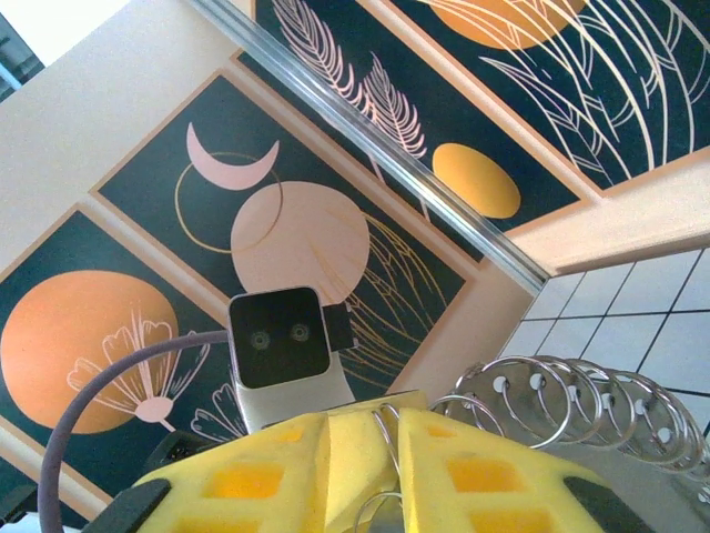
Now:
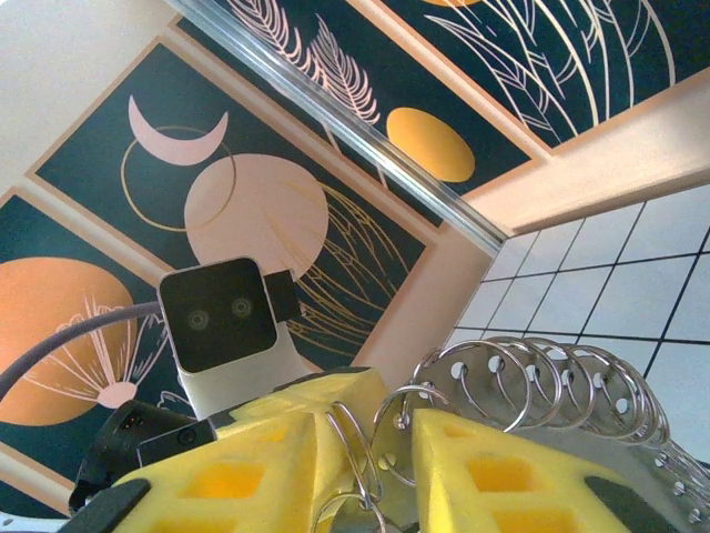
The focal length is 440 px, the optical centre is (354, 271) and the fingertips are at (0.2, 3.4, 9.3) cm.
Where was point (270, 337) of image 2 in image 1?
[323, 362]
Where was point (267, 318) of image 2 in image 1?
[323, 344]
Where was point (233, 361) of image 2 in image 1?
[289, 381]
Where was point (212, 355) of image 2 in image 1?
[270, 374]
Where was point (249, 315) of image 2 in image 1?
[305, 341]
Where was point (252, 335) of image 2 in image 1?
[307, 359]
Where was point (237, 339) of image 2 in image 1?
[294, 361]
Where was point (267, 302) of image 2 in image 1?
[324, 330]
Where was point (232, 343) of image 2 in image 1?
[289, 365]
